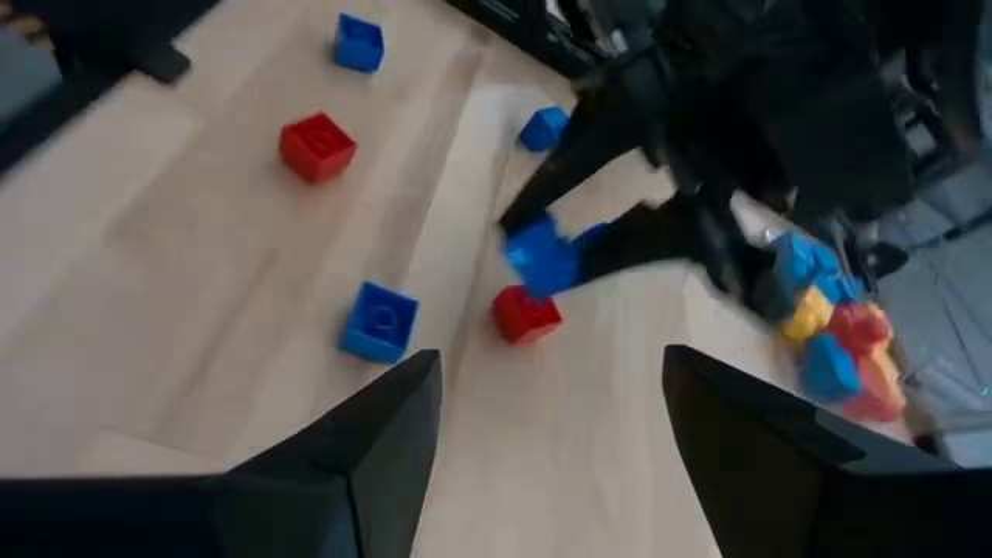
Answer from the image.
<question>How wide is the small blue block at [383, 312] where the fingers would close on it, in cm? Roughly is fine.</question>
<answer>3</answer>
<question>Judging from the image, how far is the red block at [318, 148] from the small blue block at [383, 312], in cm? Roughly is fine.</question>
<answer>11</answer>
